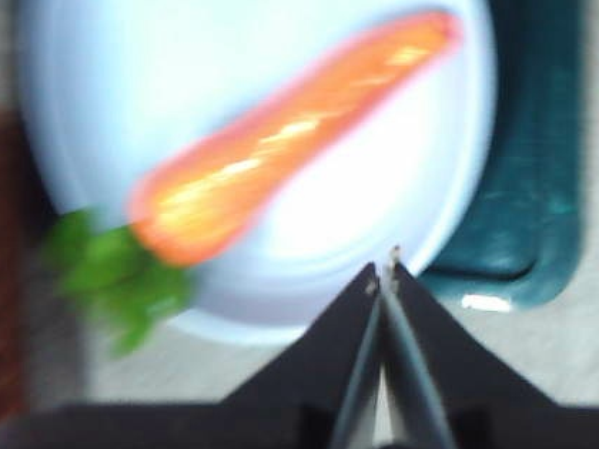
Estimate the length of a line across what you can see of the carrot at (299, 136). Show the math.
Actual size ≈ 13.9 cm
Opposite edges: (140, 241), (459, 31)
Size in pixels = √((459 − 140)² + (241 − 31)²) = 382 px
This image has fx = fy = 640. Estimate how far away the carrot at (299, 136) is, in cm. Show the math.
Depth = focal length × actual size / size in pixels = 640 × 13.9 / 382 = 23.3 cm
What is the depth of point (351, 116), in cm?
22.2
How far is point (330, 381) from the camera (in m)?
0.084
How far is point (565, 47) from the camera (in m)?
0.215
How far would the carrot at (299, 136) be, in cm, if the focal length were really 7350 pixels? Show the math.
Depth = focal length × actual size / size in pixels = 7350 × 13.9 / 382 = 267.4 cm
